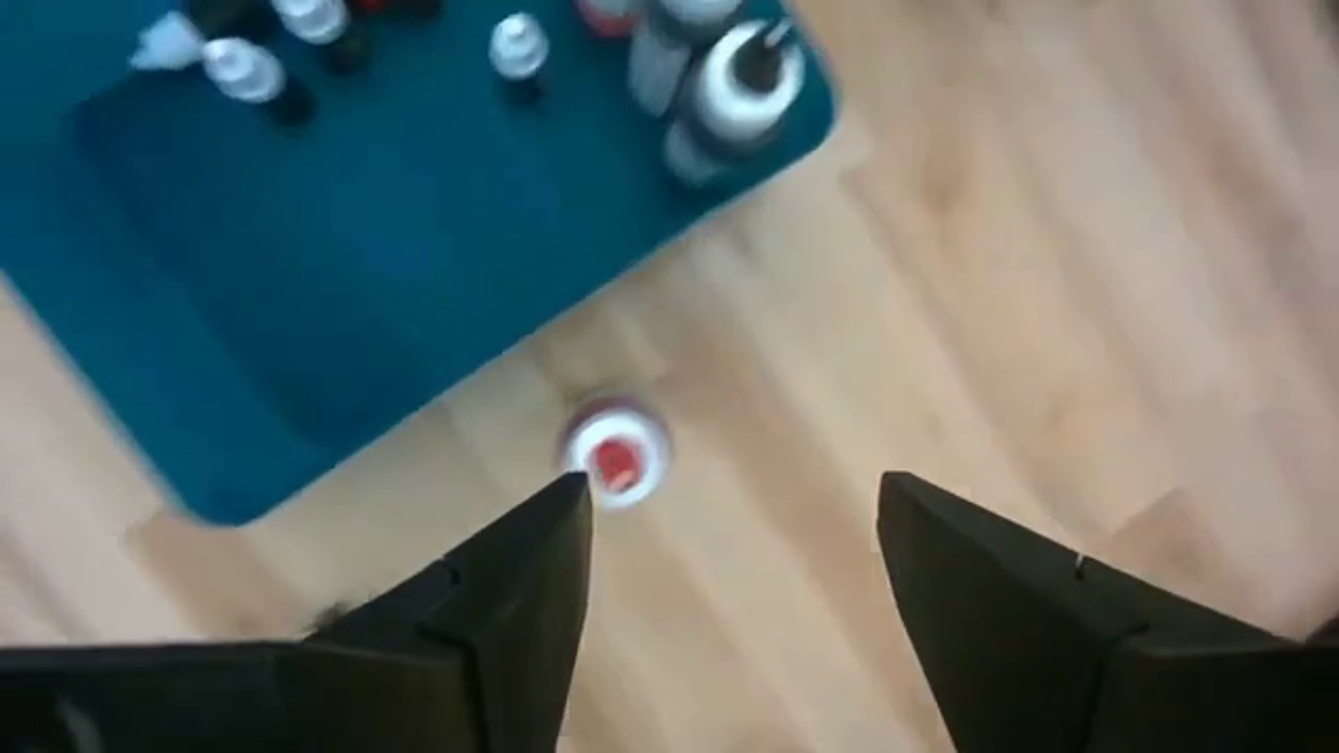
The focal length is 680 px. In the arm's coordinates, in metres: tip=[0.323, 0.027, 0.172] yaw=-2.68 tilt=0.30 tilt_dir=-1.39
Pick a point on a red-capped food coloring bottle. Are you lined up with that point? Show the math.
Red-capped food coloring bottle: pixel (616, 436)
Where the gripper would land: (659, 392)
Offset right in the picture ≈ -0.019 m
Offset up in the picture ≈ -0.017 m
Picture right, in the arm's axes = (cos(yaw), sin(yaw)) = (cos(-2.68), sin(-2.68)) = (-0.895, -0.445)
Picture up, in the arm's axes = (-sin(yaw), cos(yaw)) = (0.445, -0.895)
Move = offset right × picture right + offset up × picture up = -0.019 × (-0.895, -0.445) + (-0.017) × (0.445, -0.895) = (0.009, 0.024) m
Goal = tip + move = (0.323, 0.027) + (0.009, 0.024) = (0.332, 0.051) m
Length of the move = √(0.009² + 0.024²) = 0.026 m
Lined up (within 0.02 m)? 0.026 ≥ 0.02, so no
